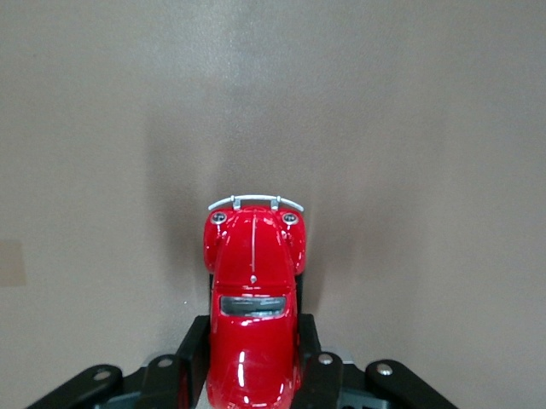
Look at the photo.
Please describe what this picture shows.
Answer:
A shiny red toy car with a silver bumper is positioned between the black jaws of a gripper, above a plain greyish-beige surface.
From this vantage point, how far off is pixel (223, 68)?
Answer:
149 mm
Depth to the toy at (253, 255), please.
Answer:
129 mm
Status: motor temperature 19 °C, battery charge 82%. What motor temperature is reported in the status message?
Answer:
19 °C
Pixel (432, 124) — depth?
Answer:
154 mm
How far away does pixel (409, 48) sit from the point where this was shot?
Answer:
149 mm
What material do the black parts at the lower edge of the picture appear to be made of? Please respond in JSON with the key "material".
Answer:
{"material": "plastic"}
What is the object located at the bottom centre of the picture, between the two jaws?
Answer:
It is a red toy car.
